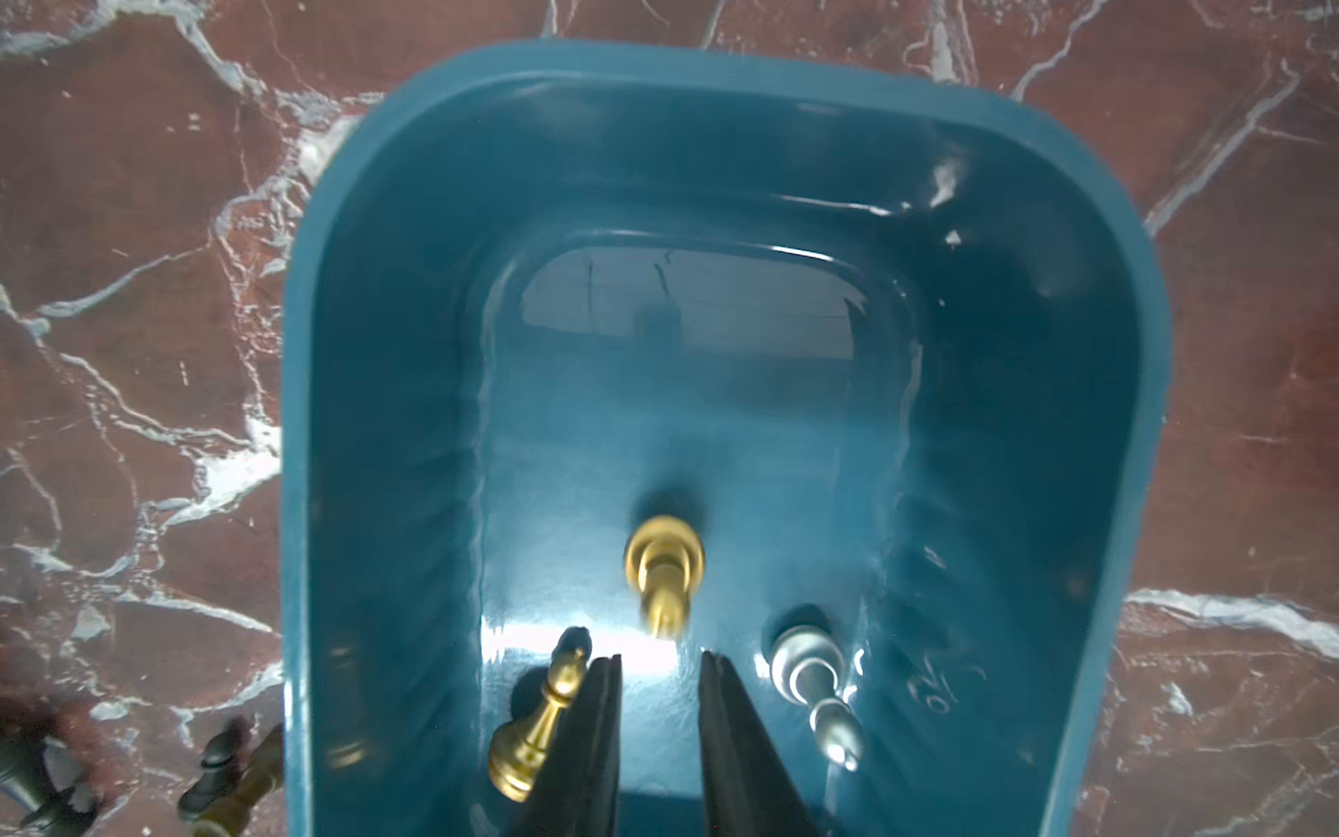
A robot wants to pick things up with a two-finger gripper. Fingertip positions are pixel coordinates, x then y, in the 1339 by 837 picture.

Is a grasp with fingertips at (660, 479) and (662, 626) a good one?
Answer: Yes

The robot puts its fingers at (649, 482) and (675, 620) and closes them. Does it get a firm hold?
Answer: Yes

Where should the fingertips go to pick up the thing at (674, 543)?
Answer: [[594, 552], [725, 555]]

